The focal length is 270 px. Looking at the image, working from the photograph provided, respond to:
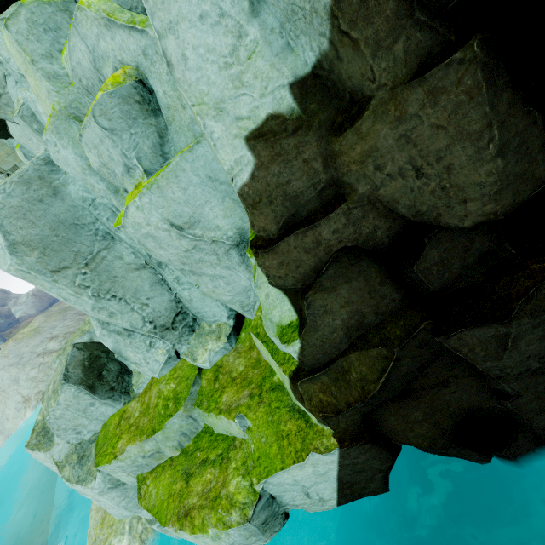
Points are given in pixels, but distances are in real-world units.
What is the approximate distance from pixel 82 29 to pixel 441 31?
15.1 ft

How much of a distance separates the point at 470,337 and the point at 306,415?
8.42 ft

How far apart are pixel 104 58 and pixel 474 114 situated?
4812 millimetres

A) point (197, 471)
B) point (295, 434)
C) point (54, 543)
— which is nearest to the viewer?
point (295, 434)

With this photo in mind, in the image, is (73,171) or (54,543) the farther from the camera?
(54,543)

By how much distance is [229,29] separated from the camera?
2375 mm

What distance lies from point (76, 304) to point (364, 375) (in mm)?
5604

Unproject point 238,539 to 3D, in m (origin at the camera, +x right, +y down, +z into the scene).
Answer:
(-0.55, 4.26, 4.35)

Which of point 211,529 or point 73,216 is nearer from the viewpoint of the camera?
point 211,529

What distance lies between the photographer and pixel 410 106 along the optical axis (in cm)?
218

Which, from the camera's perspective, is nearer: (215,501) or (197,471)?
(215,501)

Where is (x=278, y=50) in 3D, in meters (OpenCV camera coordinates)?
(0.06, -1.99, 2.45)

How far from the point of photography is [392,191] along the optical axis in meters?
2.66

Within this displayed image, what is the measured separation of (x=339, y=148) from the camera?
2.63 m

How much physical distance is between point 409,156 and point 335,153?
666 mm

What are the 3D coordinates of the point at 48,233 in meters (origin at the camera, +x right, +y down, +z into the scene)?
(-4.23, -0.73, 5.14)

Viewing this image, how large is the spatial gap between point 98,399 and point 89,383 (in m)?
0.47

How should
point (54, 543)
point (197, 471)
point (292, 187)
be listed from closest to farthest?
point (292, 187) → point (197, 471) → point (54, 543)

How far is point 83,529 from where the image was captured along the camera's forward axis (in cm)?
1136

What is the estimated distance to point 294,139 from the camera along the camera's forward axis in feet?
8.73

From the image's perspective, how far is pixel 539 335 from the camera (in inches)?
110

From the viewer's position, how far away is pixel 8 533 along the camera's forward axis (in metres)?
21.0

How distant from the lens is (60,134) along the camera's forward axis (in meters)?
4.77
